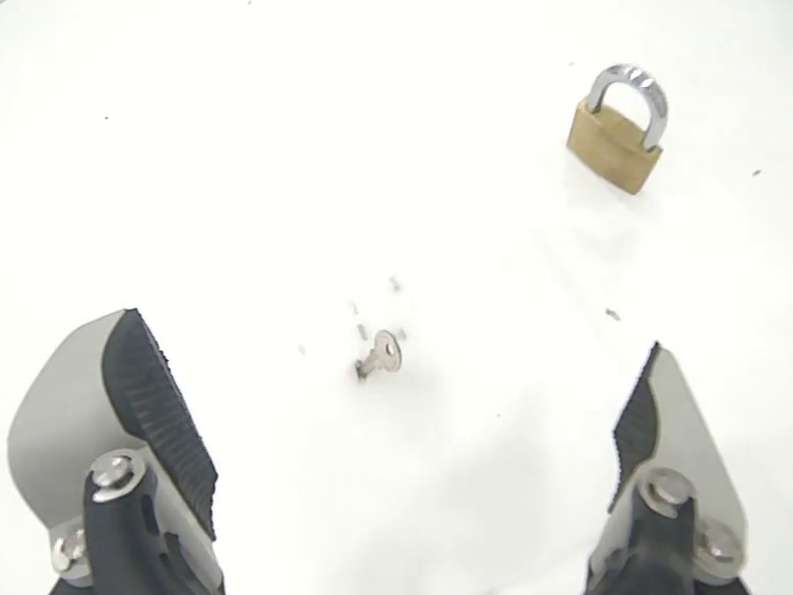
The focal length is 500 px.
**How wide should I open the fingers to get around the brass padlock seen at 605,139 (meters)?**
0.040 m

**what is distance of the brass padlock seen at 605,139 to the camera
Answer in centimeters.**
22.6 cm

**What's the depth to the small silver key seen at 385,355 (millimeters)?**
232 mm

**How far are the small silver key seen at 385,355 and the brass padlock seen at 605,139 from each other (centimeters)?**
14.3 cm

